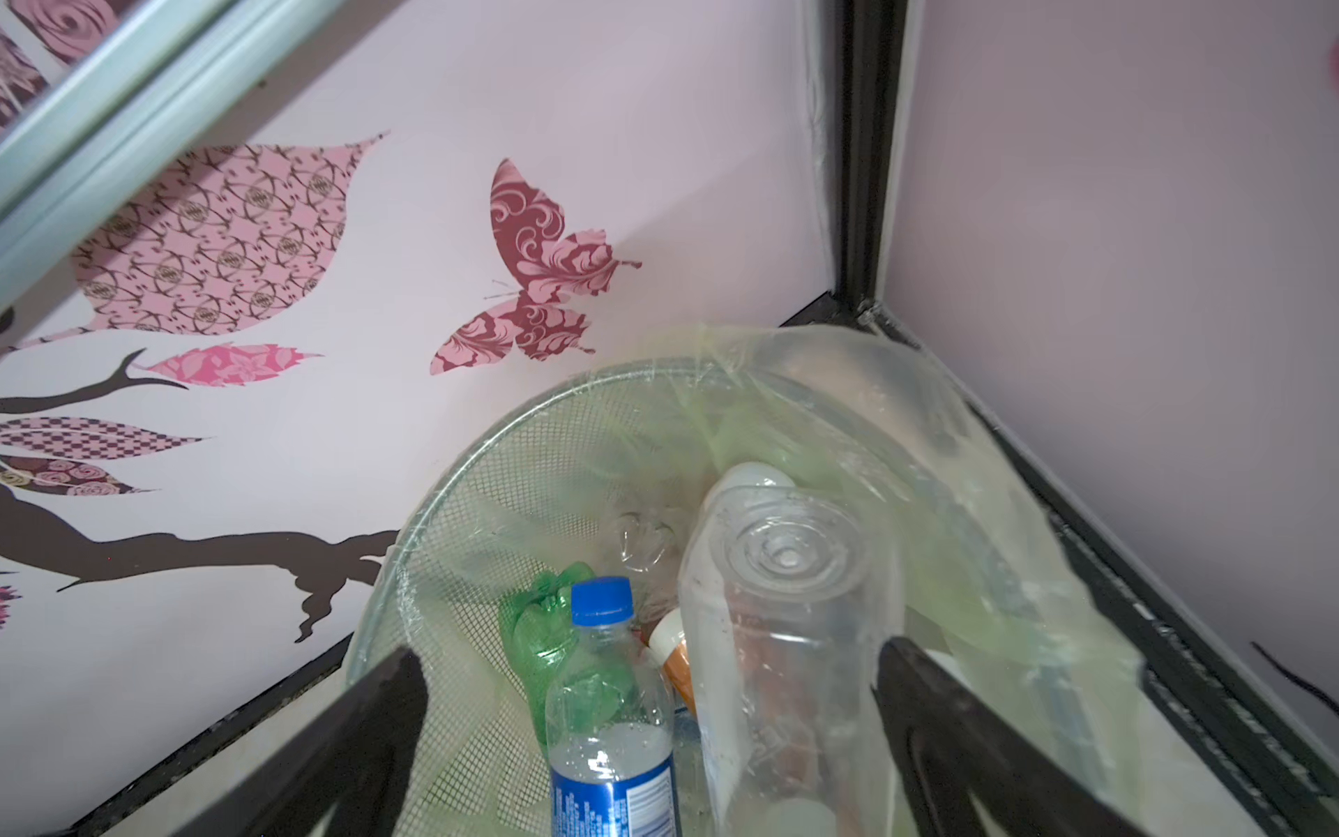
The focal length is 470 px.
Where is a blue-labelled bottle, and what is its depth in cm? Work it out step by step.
Pixel: (607, 707)
Endpoints: (545, 712), (673, 705)
Size in the image = sqrt((673 - 545)**2 + (712 - 705)**2) = 128 px
Actual size ~ 6.1 cm
Distance from the camera = focal length * actual size / size in the image = 470 * 6.1 / 128 = 22.4 cm
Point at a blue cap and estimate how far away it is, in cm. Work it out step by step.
Pixel: (602, 597)
Endpoints: (571, 605), (632, 598)
Size in the image = sqrt((632 - 571)**2 + (605 - 598)**2) = 61 px
Actual size ~ 2.9 cm
Distance from the camera = focal length * actual size / size in the image = 470 * 2.9 / 61 = 22.3 cm
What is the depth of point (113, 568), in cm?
37.0
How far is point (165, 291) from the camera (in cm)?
25.1
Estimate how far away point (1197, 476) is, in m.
0.277
